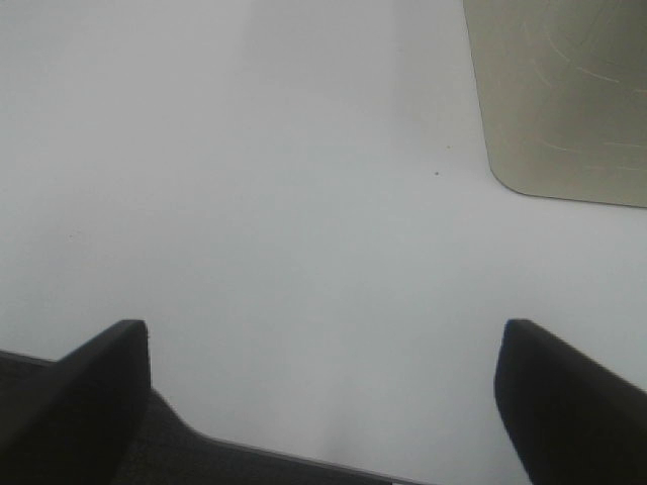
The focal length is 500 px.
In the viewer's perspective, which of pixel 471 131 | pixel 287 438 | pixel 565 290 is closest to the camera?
pixel 287 438

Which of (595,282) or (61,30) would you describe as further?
(61,30)

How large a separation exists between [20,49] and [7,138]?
11.4 cm

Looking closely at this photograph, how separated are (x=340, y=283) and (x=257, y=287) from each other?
0.060 metres

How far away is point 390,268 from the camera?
1.242ft

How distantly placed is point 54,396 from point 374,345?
0.278 metres

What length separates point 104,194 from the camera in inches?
15.48

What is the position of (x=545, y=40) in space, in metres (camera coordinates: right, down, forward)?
(0.142, -0.118, 0.326)

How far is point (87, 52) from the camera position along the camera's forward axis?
1.575ft

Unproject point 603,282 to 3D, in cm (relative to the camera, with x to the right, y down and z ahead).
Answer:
(21.1, 4.3, 38.6)

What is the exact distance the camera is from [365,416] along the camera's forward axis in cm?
31.8

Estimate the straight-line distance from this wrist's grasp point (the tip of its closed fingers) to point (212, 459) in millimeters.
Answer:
210

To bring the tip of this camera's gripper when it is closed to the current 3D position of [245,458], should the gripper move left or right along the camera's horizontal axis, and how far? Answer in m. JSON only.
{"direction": "left", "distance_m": 0.045}

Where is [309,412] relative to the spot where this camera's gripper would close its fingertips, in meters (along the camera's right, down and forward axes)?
(-0.009, 0.086, 0.197)

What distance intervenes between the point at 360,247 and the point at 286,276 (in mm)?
62

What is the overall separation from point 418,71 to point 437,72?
0.019 m

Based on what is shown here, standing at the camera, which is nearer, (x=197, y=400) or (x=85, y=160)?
(x=197, y=400)

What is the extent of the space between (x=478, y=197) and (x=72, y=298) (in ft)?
1.040

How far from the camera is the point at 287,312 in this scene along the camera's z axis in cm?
35.2

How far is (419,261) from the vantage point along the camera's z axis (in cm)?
38.4

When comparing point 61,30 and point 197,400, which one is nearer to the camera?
point 197,400

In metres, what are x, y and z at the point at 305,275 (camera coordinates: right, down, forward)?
(-0.013, 0.037, 0.369)

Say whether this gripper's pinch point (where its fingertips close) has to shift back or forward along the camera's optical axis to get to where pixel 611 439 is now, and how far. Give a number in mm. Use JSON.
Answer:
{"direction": "back", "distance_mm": 41}

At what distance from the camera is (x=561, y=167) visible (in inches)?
15.09

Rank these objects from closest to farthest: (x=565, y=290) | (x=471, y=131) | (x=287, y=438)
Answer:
(x=287, y=438), (x=565, y=290), (x=471, y=131)

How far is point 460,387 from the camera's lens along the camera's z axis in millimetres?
333

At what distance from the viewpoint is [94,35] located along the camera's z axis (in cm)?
49.3
